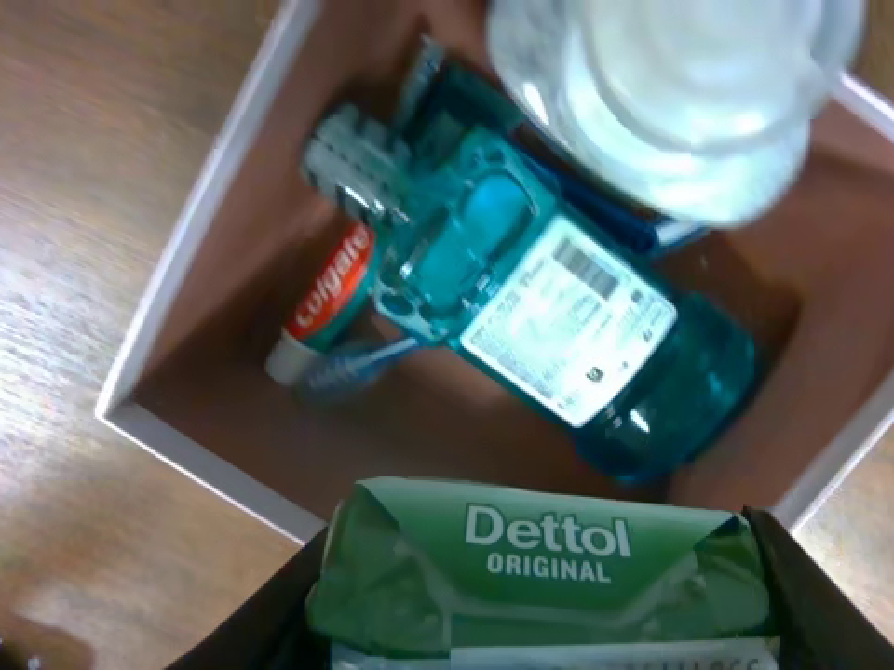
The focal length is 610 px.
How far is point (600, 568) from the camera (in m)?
0.07
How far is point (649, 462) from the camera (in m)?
0.24
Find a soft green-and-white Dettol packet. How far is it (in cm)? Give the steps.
Location: (485, 576)
Edge pixels: (323, 572), (762, 575)
Apparent span = √((762 - 323)² + (575 - 572)²) = 439 px
Real span ≈ 5.2 cm
Distance from the camera = focal length · real span / apparent span = 610 · 5.2 / 439 = 7.2 cm
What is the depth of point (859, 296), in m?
0.20
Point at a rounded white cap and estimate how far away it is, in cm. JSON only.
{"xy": [291, 356], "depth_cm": 24.8}
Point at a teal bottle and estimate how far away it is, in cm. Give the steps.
Location: (509, 285)
Edge pixels: (403, 195), (711, 438)
Apparent span = √((711 - 403)² + (438 - 195)²) = 392 px
Real span ≈ 14.6 cm
Distance from the camera = focal length · real span / apparent span = 610 · 14.6 / 392 = 22.7 cm
